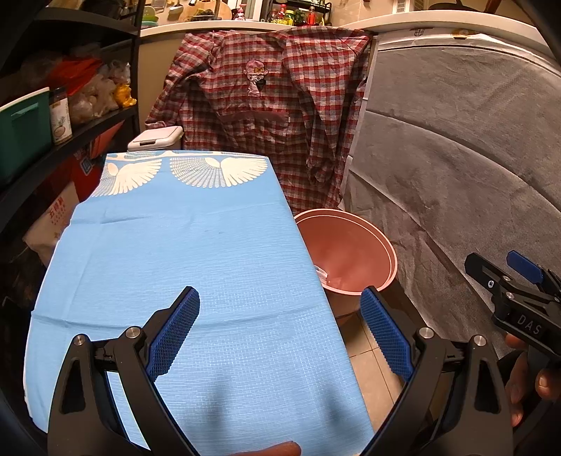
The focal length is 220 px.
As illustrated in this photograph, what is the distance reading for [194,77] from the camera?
646 mm

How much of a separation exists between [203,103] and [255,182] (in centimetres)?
55.7

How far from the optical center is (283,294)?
259 millimetres

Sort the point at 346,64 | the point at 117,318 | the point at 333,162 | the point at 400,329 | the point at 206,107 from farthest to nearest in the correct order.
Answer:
the point at 206,107
the point at 333,162
the point at 346,64
the point at 117,318
the point at 400,329

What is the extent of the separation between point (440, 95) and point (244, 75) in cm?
68.3

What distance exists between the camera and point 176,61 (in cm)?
59.5

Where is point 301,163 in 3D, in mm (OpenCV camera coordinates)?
(80, -253, 807)

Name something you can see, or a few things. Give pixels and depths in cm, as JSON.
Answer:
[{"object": "blue tablecloth", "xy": [175, 263], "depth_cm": 27.6}, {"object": "bin", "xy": [350, 245], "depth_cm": 54.5}, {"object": "white lidded box", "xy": [155, 138], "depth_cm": 64.1}, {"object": "red plaid shirt", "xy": [265, 115], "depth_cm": 72.2}]

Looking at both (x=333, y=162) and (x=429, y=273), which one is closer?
(x=429, y=273)

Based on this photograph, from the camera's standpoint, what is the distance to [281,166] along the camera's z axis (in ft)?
2.803

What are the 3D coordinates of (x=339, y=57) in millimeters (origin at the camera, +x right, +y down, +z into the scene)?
(177, -517, 484)

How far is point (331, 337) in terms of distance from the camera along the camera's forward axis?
0.717ft

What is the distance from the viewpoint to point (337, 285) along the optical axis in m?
0.600

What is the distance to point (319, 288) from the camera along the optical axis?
273 mm

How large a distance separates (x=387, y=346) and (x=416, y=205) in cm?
40.5

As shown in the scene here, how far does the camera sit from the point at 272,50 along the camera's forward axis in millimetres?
580

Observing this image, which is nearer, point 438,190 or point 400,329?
point 400,329

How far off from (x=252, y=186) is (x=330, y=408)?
0.434m
